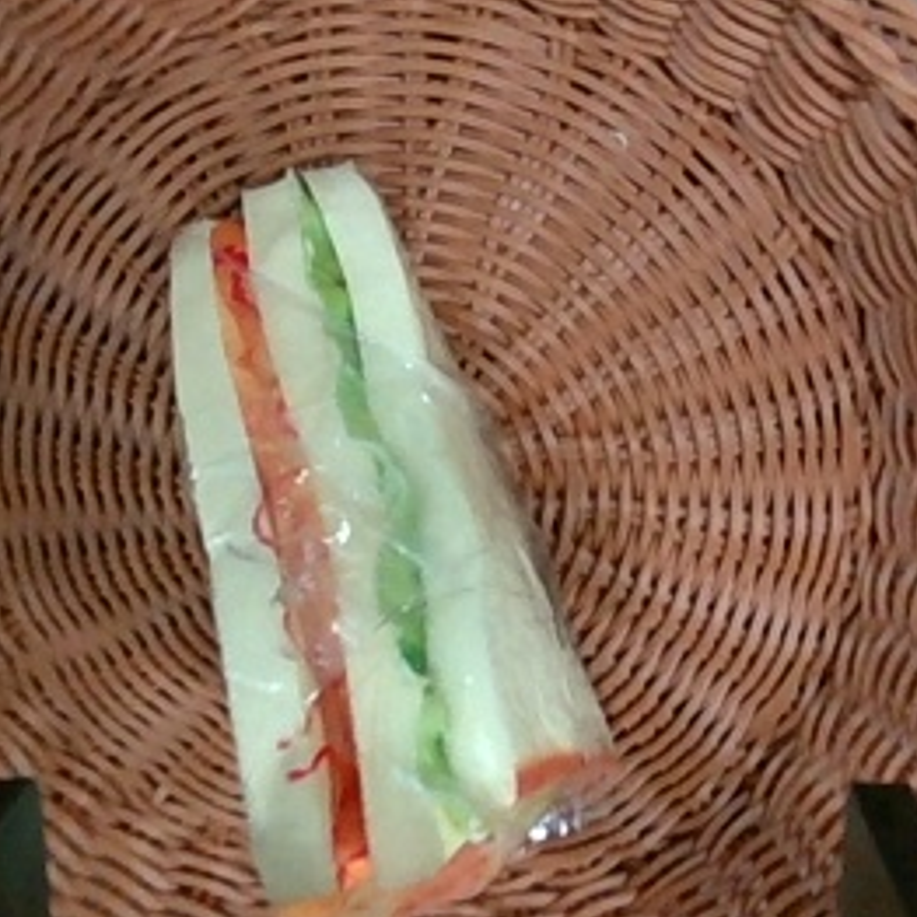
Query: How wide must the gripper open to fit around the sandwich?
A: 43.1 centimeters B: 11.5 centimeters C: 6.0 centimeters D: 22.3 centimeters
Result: C
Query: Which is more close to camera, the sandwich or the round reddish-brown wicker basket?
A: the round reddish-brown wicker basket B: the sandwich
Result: B
